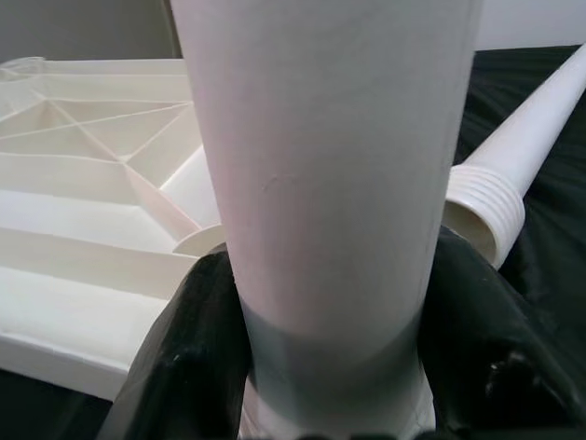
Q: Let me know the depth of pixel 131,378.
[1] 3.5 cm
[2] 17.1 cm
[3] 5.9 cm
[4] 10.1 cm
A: [3] 5.9 cm
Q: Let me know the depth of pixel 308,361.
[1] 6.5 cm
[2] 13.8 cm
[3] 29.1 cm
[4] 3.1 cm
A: [1] 6.5 cm
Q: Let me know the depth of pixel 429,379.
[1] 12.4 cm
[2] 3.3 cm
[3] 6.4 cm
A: [3] 6.4 cm
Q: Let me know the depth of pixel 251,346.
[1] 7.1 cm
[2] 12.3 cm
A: [1] 7.1 cm
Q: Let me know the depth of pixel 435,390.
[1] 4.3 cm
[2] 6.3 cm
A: [2] 6.3 cm
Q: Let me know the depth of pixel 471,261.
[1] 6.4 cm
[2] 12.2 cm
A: [1] 6.4 cm
